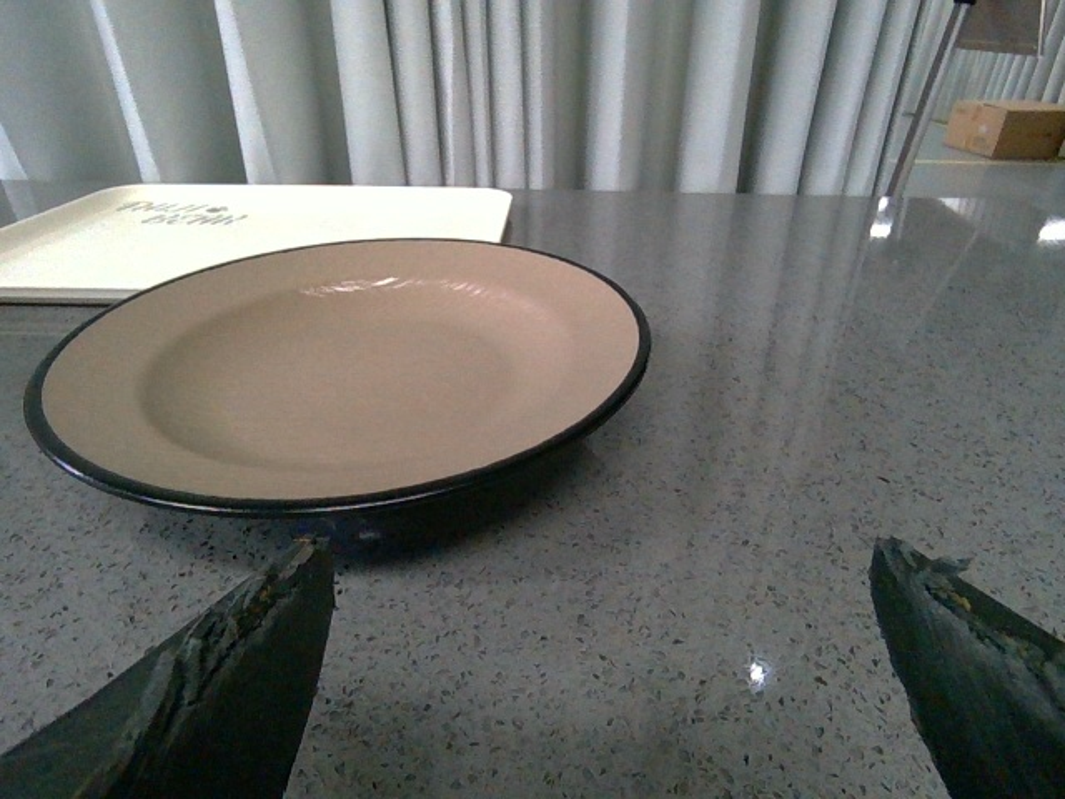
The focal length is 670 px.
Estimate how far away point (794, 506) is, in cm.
24.4
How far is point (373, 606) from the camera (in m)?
0.200
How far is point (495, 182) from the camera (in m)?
0.678
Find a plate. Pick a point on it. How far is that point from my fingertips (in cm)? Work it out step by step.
Where the fingertips would meet: at (585, 556), depth: about 10.0 cm
Plate: at (335, 357), depth: about 30.6 cm
Ahead = object depth - fingertip depth = 30.6 - 10.0 = 20.6 cm
Right of the fingertips: about -9.9 cm
Down from the fingertips: about -4.6 cm
Distance = sqrt(ahead^2 + right^2 + down^2) = sqrt(20.6^2 + (-9.9)^2 + (-4.6)^2) = 23.3 cm
